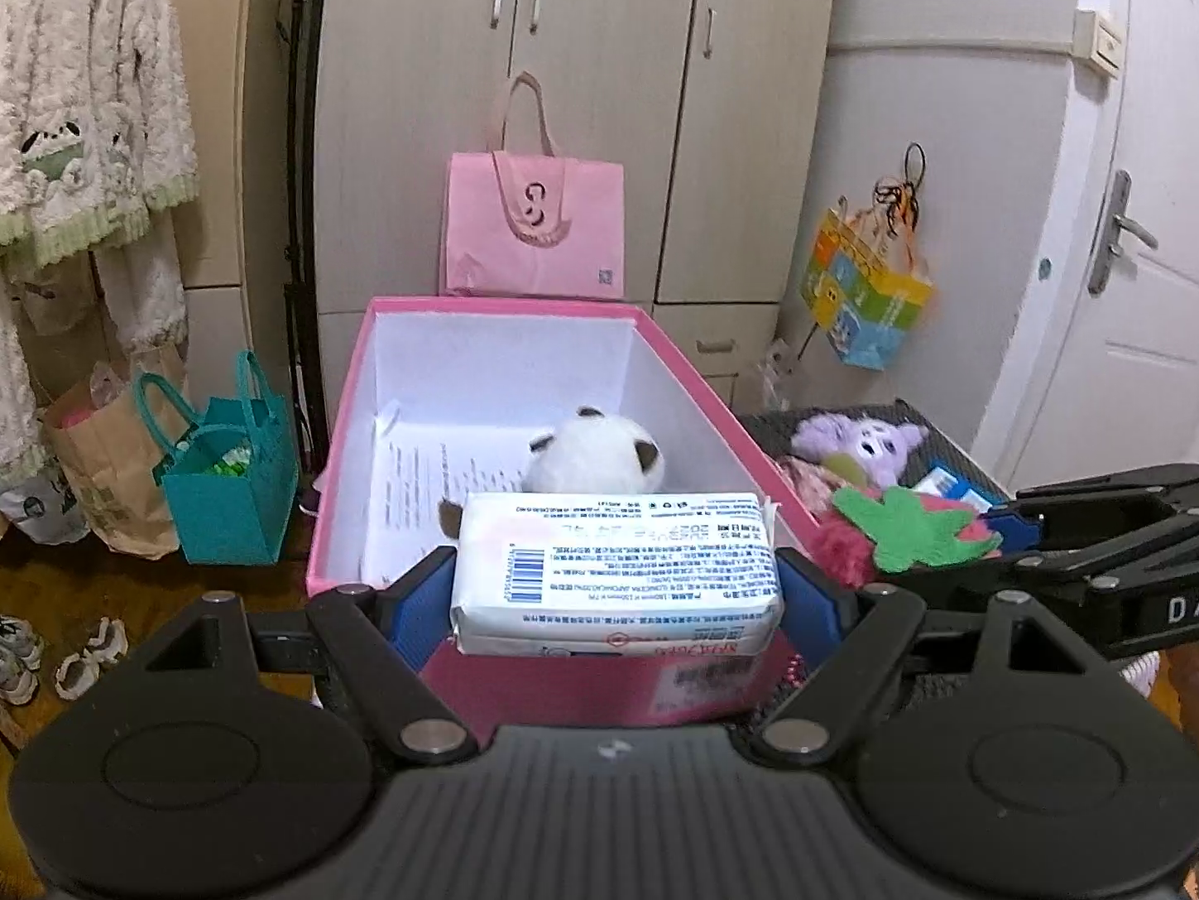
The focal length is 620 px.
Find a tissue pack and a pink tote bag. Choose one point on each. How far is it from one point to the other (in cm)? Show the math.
Tissue pack: at (614, 563), depth ~ 14.2 cm
Pink tote bag: at (537, 224), depth ~ 102.2 cm
Difference across the image ~ 37.8 cm
Depth difference = 102.2 - 14.2 = 88.0 cm
Straight-line distance = sqrt(difference across the image**2 + depth difference**2) = sqrt(37.8**2 + 88.0**2) = 95.8 cm
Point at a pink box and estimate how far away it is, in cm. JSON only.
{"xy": [518, 315], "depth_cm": 44.5}
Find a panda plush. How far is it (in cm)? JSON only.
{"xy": [592, 460], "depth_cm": 36.2}
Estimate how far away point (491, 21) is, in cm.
91.7
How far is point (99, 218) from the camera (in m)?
0.636
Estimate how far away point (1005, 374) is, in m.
0.846
